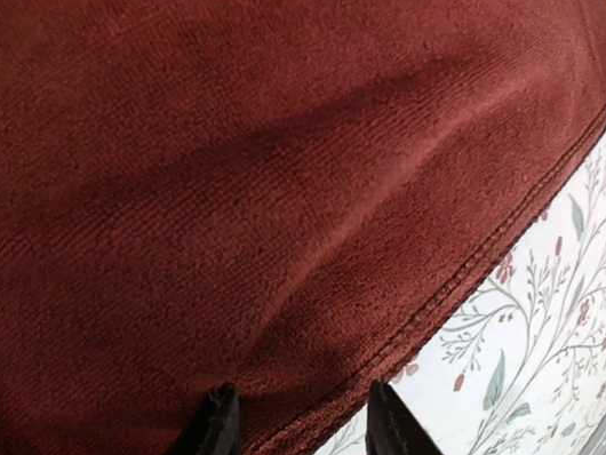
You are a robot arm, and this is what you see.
Query: Say whether the arm needs to shift left or right to align with the maroon towel located at (240, 158).
Result: Left
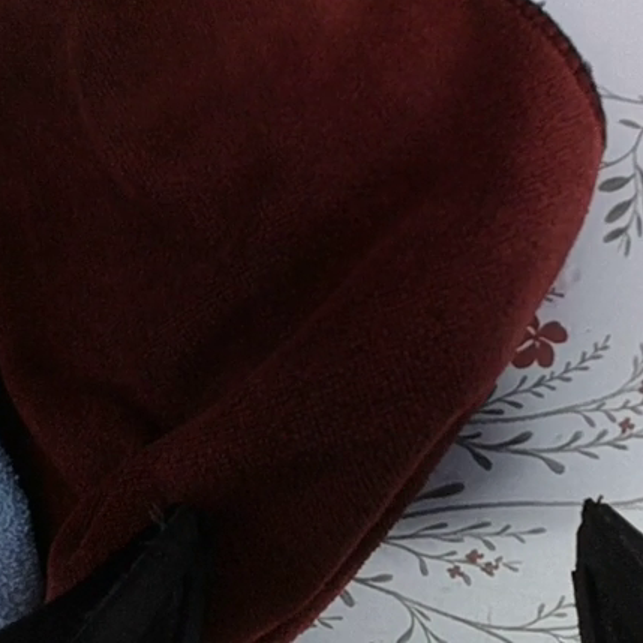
Query: Say whether the arm needs to shift left or right to align with the towel located at (252, 182).
Result: Left
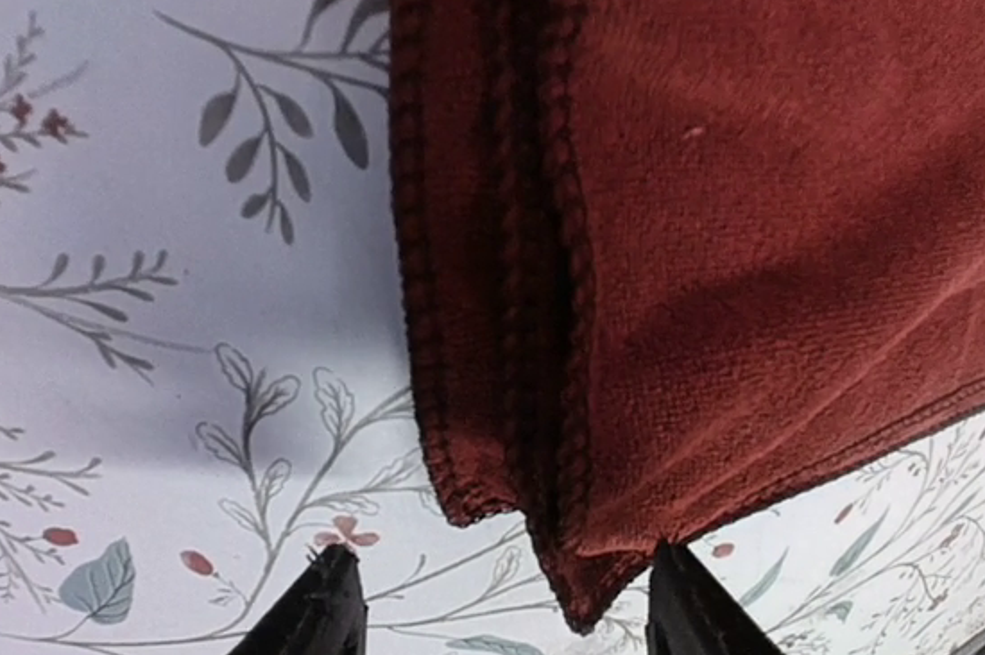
Query: Say whether the arm needs to shift left or right to align with the red towel located at (738, 102).
Result: Right
